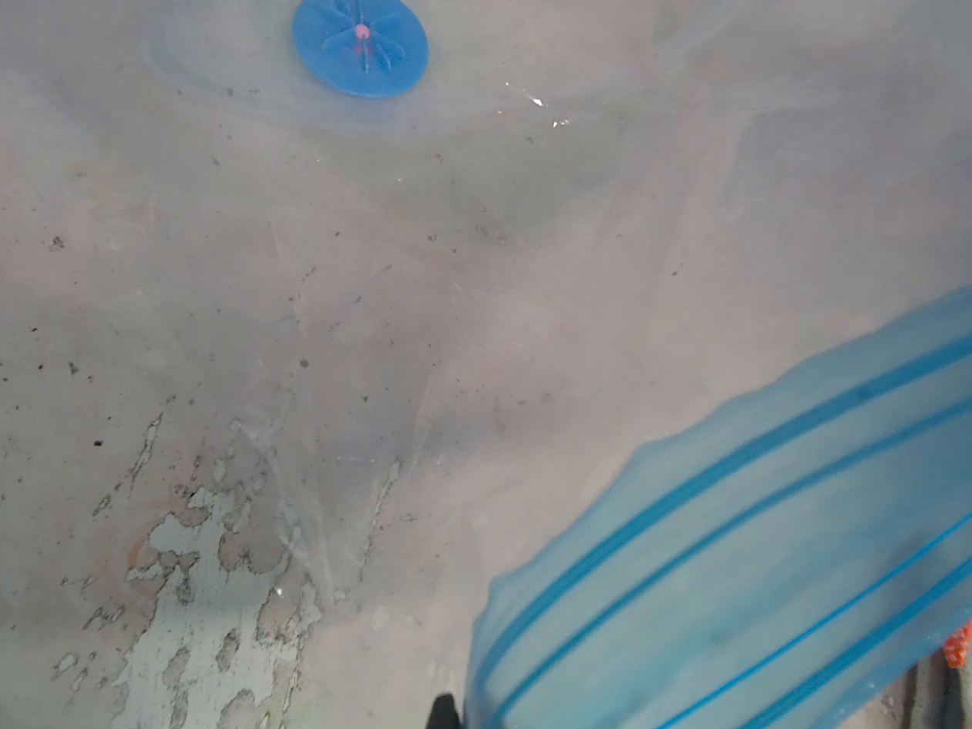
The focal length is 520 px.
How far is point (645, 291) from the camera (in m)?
0.221
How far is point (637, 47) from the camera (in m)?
0.242
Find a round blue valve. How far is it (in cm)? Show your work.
Pixel: (359, 37)
Edge pixels: (292, 26), (428, 53)
Size in the image = √((428 − 292)² + (53 − 26)²) = 139 px
Actual size ≈ 5.6 cm
Depth = focal length × actual size / size in the image = 520 × 5.6 / 139 = 20.9 cm
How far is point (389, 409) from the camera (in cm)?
19.2
